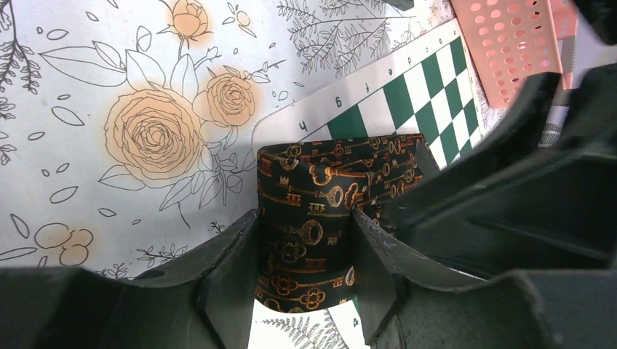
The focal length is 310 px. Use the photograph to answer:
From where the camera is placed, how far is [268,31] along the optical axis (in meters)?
0.17

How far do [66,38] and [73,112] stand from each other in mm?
26

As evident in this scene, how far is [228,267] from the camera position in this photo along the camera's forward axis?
0.284 ft

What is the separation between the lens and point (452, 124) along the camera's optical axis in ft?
1.10

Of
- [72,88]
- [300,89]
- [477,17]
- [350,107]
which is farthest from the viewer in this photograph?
[477,17]

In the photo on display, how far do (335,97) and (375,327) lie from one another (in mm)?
151

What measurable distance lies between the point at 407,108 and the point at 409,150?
4.1 cm

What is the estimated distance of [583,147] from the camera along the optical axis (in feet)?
0.38

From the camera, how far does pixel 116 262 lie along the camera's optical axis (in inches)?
4.72

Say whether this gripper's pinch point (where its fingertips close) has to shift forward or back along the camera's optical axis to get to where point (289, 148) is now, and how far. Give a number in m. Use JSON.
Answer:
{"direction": "forward", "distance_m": 0.024}

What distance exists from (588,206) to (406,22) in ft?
0.70

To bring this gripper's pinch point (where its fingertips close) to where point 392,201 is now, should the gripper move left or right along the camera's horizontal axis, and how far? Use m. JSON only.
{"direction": "right", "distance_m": 0.050}

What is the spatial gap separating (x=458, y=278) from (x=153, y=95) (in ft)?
0.42

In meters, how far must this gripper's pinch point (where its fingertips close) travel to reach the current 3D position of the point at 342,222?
0.03

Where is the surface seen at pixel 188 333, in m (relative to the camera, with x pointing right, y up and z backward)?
(-0.024, -0.030, -0.060)

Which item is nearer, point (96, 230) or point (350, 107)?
point (96, 230)

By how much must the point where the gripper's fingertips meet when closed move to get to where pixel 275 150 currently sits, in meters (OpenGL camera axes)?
(-0.016, 0.033, -0.018)

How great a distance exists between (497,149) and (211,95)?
15.3cm

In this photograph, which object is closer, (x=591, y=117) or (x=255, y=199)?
(x=591, y=117)

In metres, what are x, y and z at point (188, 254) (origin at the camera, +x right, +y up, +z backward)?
(-0.035, -0.022, -0.090)

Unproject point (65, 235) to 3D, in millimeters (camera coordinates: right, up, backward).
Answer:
(-86, -20, -109)

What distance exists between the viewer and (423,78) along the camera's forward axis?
0.29 metres

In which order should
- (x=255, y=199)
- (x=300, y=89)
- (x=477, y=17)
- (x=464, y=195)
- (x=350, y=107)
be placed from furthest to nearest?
(x=477, y=17), (x=350, y=107), (x=300, y=89), (x=255, y=199), (x=464, y=195)

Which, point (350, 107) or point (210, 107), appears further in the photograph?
point (350, 107)

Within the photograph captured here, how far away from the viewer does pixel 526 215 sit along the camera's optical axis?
12.9 centimetres

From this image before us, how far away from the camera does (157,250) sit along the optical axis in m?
0.13

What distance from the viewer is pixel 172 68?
0.446 ft
